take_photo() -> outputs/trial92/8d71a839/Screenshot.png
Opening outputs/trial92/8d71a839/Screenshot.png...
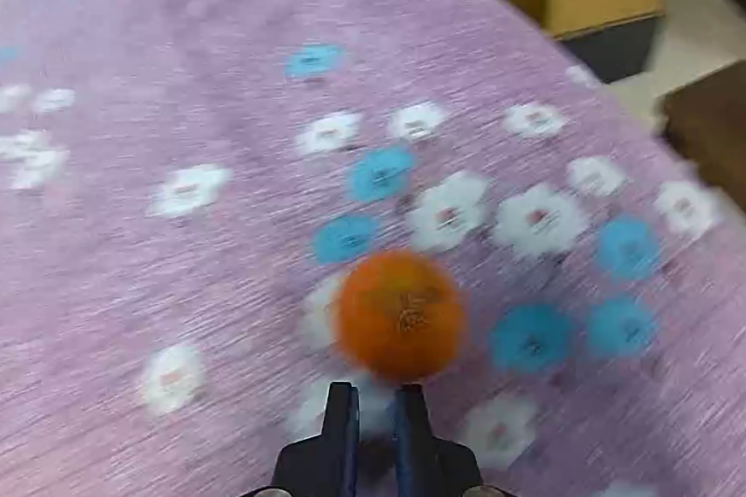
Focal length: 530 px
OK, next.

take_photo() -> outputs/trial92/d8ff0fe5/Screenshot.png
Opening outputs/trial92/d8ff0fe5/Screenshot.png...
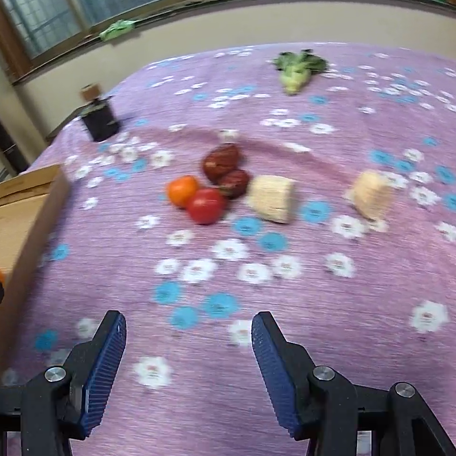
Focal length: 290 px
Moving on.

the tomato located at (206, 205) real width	0.028 meters
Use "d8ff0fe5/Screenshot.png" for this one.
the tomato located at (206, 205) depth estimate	0.235 meters
